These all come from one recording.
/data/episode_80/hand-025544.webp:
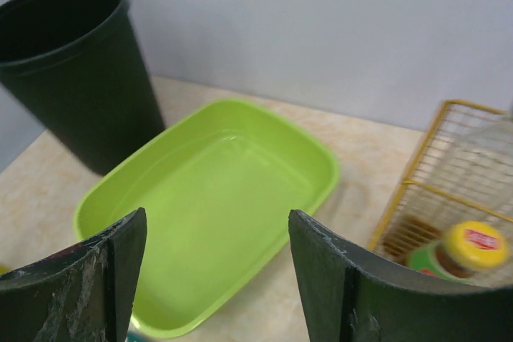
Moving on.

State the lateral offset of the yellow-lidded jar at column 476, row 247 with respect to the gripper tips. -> right: 17 centimetres
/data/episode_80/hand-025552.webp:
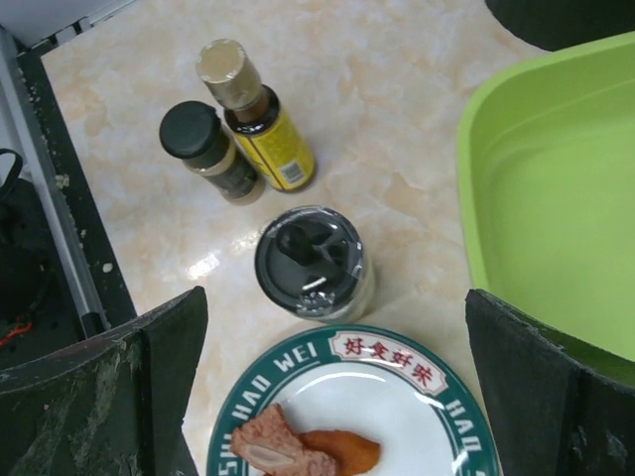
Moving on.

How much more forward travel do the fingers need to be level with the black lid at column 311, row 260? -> 6 centimetres
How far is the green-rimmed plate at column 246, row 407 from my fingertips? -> 21 centimetres
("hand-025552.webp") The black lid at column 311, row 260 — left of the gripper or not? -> yes
